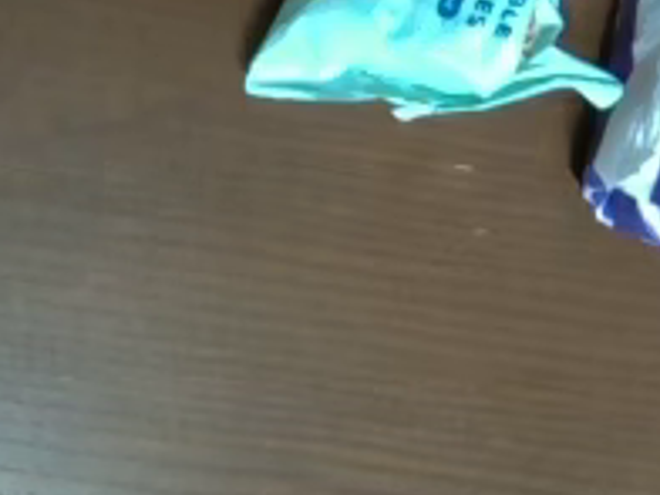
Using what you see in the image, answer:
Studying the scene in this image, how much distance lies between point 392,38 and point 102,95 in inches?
2.67

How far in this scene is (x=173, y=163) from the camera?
0.27 m

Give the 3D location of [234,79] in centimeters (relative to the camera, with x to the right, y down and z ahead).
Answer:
(-2.5, -4.1, 27.6)

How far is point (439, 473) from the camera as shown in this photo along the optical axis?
31.1 centimetres

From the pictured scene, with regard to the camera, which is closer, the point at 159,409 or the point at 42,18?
the point at 42,18

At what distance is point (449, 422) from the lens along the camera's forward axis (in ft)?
1.02

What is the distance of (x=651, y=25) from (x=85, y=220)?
0.14m

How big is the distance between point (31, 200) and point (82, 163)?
0.60 inches

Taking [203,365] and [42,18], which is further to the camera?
[203,365]

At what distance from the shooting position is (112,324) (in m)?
0.27

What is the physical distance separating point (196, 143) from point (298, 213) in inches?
1.27

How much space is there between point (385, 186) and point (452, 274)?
0.100ft

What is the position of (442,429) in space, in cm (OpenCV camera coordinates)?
(2.9, 5.0, 30.9)

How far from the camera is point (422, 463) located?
1.011ft

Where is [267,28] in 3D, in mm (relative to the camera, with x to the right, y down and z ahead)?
(-17, -54, 278)

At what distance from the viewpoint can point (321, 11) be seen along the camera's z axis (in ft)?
0.84

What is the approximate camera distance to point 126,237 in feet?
0.89

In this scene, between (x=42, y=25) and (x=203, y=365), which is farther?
(x=203, y=365)

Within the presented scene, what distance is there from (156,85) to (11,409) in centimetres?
8.8

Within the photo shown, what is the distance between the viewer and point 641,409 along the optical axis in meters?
0.33

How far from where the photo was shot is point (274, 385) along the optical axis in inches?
11.40
